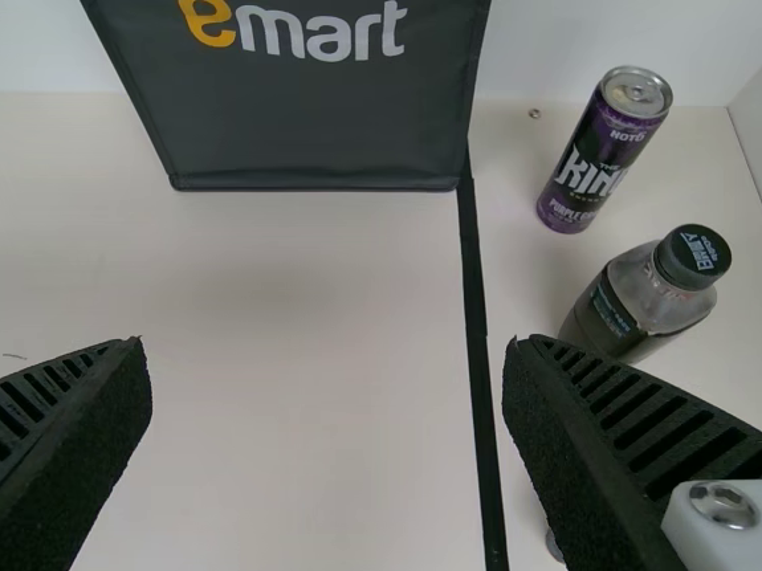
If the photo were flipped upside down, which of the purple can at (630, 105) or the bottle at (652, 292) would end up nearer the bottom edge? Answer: the purple can
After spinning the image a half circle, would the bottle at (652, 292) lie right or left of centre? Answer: left
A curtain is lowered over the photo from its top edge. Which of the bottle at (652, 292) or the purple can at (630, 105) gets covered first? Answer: the purple can
